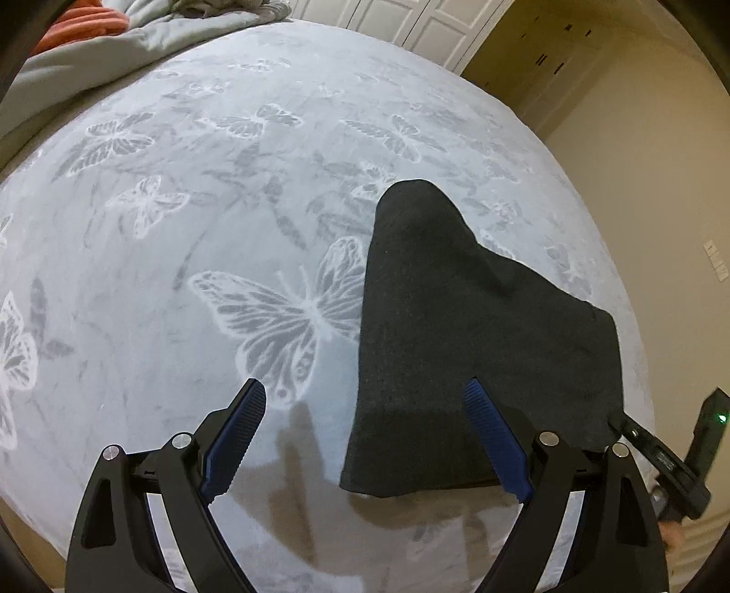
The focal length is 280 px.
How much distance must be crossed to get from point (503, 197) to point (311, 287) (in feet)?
1.11

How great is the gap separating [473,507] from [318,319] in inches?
6.52

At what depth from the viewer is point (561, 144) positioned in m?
1.74

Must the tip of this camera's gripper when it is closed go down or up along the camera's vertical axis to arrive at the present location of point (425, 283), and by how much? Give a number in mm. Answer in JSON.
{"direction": "up", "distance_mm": 49}

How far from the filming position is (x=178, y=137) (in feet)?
0.64

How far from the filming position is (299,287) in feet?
0.57

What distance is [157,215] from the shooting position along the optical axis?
15.4 cm

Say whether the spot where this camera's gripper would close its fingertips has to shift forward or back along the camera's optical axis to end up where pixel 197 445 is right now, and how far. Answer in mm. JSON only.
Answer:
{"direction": "back", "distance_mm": 65}

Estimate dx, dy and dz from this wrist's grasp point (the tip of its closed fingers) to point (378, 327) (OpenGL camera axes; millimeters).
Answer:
(6, 24, -13)

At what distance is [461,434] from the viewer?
0.433 ft

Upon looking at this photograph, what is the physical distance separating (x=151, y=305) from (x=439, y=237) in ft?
0.62

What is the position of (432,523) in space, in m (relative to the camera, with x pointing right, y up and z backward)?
(0.041, -0.134, -0.133)

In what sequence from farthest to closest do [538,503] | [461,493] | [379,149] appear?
1. [379,149]
2. [461,493]
3. [538,503]

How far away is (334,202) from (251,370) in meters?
0.15

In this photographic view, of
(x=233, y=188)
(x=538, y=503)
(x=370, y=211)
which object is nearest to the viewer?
(x=538, y=503)

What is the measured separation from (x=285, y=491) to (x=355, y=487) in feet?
0.13

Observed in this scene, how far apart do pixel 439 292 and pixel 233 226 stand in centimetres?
14.5

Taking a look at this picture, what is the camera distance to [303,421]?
13.8cm

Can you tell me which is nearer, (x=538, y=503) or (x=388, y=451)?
(x=538, y=503)

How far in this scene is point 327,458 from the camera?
133 mm

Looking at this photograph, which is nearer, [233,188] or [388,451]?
[388,451]

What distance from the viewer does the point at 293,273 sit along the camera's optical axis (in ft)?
0.58

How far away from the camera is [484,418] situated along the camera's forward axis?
0.09 m

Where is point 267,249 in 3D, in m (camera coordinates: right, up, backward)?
(-0.066, 0.038, -0.177)

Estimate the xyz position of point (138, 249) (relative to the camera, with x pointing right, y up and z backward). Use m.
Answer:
(-0.151, 0.038, -0.139)

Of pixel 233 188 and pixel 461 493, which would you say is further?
pixel 233 188

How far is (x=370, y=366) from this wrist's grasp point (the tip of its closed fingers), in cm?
0.7
